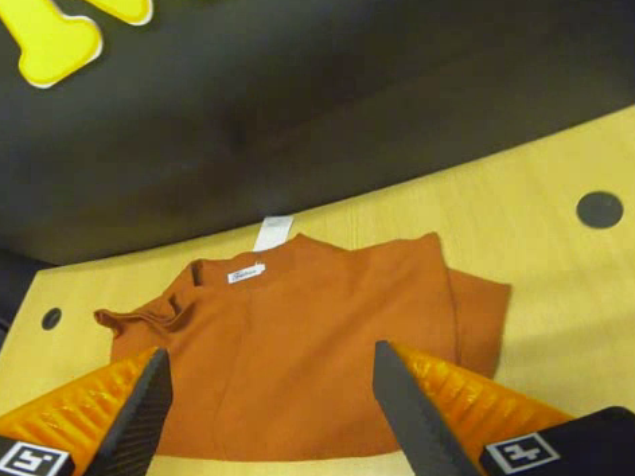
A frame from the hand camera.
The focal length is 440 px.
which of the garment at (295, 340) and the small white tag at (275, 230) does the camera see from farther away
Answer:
small white tag
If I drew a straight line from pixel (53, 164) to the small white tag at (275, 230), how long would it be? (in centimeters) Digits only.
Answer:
32.6
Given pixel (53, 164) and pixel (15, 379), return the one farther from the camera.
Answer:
pixel (15, 379)
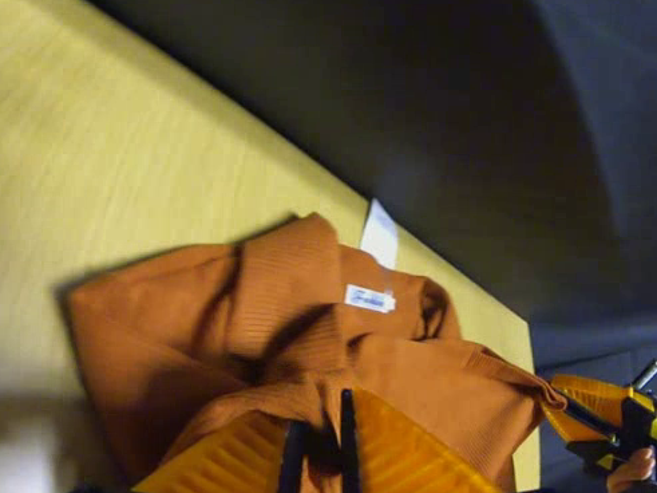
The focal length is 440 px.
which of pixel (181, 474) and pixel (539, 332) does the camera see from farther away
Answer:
pixel (539, 332)
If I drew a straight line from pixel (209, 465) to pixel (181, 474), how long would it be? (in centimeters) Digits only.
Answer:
0.8
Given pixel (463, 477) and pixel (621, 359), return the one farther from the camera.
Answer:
pixel (621, 359)
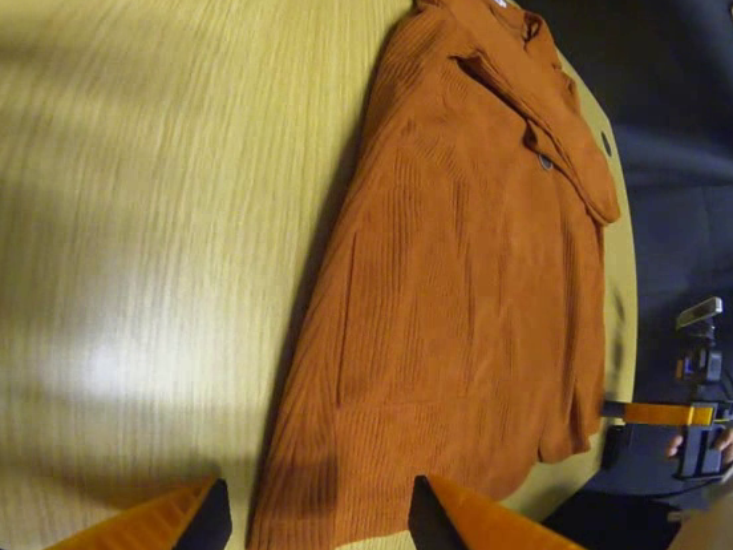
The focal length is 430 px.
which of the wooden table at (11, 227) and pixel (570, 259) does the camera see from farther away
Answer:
pixel (570, 259)
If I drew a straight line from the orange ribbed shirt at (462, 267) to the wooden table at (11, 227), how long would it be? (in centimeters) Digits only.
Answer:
19.8
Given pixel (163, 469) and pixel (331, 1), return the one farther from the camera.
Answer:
pixel (331, 1)
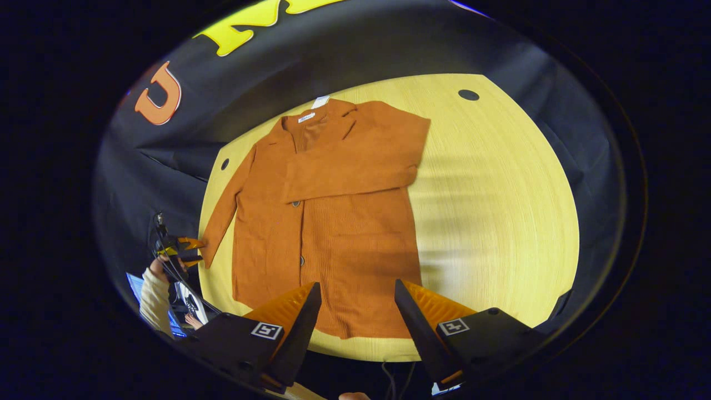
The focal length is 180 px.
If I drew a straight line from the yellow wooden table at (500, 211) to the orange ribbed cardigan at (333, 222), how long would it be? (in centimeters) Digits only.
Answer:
28.9
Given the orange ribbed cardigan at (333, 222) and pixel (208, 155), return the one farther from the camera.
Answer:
pixel (208, 155)
